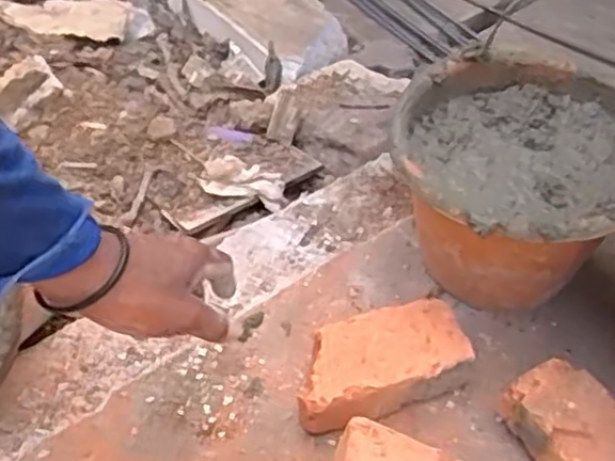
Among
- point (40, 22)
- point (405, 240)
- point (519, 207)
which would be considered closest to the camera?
point (519, 207)

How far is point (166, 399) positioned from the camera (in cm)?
67.0

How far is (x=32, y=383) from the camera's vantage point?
2.266 ft

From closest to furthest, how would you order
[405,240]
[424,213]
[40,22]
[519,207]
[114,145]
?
[519,207] < [424,213] < [405,240] < [114,145] < [40,22]

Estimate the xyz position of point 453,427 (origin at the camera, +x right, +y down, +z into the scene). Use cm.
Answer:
(13.0, 17.6, 66.4)

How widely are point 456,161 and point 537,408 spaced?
225 mm

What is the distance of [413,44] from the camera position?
4.519 ft

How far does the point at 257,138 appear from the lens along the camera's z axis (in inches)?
39.12

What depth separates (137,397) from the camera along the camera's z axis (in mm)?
672

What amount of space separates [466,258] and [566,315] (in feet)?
0.490

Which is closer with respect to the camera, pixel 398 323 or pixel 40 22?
pixel 398 323

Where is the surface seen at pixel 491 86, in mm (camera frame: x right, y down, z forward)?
(187, -146, 755)

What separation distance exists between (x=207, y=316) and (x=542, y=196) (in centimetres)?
31.8

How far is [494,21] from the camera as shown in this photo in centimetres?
143.2

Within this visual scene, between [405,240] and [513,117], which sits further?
[405,240]

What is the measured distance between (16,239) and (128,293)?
3.00 inches

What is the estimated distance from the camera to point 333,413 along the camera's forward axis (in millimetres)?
626

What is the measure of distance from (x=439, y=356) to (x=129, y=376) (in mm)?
281

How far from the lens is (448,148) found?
683mm

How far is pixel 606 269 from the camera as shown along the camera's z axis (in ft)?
2.608

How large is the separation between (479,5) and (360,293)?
0.928m

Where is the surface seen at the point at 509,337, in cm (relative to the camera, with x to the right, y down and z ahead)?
(19.8, 10.5, 72.7)
